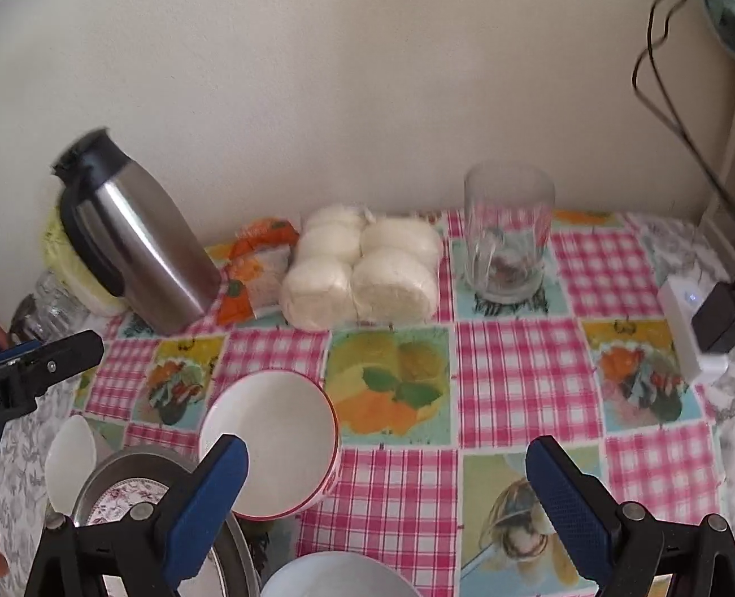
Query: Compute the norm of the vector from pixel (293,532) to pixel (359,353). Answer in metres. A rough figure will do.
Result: 0.17
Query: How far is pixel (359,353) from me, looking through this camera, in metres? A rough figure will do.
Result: 0.32
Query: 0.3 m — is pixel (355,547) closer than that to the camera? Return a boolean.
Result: true
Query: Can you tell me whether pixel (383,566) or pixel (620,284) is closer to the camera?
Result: pixel (383,566)
